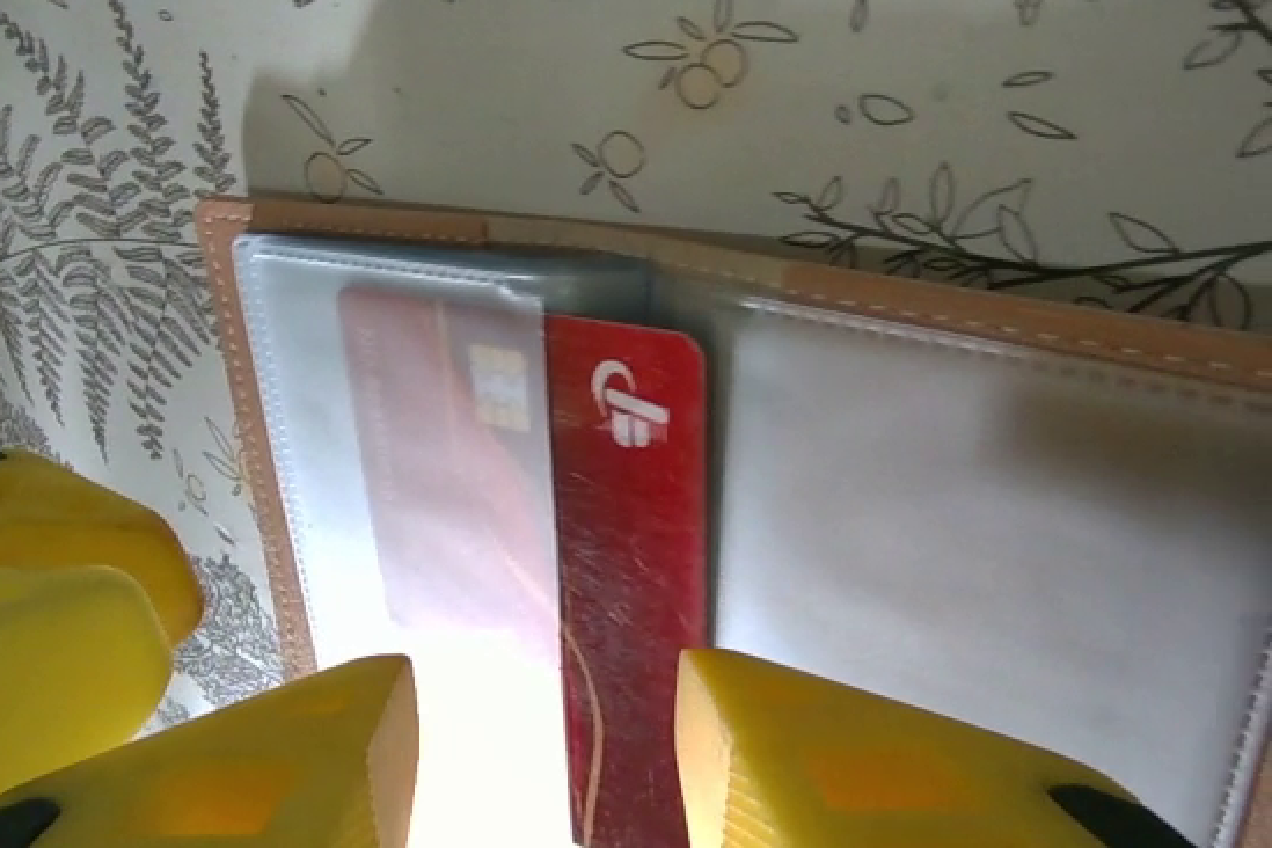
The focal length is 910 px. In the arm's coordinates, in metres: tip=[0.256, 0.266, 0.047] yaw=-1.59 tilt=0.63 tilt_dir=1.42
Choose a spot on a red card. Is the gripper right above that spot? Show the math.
Red card: pixel (629, 587)
Where the gripper would land: (674, 569)
Offset right in the image ≈ -0.007 m
Offset up in the image ≈ -0.005 m
Image right, in the arm's axes = (cos(yaw), sin(yaw)) = (cos(-1.59), sin(-1.59)) = (-0.019, -1.000)
Image up, in the arm's axes = (-sin(yaw), cos(yaw)) = (1.000, -0.019)
Move = offset right × image right + offset up × image up = -0.007 × (-0.019, -1.000) + (-0.005) × (1.000, -0.019) = (-0.005, 0.007) m
New position = tip + move = (0.256, 0.266) + (-0.005, 0.007) = (0.251, 0.273) m
Distance to move = √((-0.005)² + 0.007²) = 0.009 m
Lined up (within 0.02 m)? 0.009 < 0.02, so yes
